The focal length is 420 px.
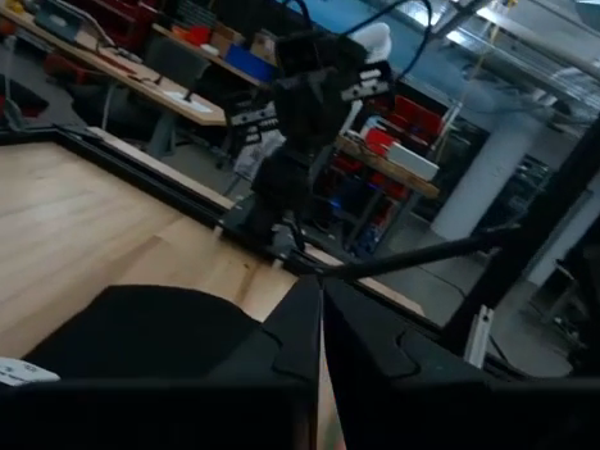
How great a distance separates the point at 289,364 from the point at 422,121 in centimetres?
395.4

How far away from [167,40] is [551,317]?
195.68 inches

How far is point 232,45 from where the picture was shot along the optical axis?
149.75 inches

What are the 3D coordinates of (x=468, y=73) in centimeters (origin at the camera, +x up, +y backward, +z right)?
(168.4, -467.3, 187.4)

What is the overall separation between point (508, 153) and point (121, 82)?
14.225 ft

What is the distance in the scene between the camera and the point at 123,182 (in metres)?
0.657

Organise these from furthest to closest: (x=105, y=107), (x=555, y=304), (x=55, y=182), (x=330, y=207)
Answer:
(x=555, y=304) > (x=330, y=207) > (x=105, y=107) > (x=55, y=182)

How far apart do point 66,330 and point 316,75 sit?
34.4cm

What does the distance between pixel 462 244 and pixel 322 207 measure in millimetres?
2723

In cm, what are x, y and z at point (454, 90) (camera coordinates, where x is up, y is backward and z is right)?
(150.5, -469.4, 172.4)

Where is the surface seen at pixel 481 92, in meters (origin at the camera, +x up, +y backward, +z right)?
(1.478, -4.705, 2.028)

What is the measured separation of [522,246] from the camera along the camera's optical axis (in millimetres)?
633

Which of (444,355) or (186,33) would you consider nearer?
(444,355)

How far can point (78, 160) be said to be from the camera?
2.103 feet

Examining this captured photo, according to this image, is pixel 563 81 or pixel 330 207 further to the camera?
pixel 563 81

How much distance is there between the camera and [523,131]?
4.761 meters

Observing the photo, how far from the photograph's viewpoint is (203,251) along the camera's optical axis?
0.591m

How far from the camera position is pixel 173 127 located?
231.7 cm

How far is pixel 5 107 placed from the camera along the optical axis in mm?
585

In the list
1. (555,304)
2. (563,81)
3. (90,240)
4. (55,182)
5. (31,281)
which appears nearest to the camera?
(31,281)

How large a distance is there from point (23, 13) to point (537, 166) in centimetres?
494.7

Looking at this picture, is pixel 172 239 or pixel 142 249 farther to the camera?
pixel 172 239

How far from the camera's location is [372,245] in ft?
11.358
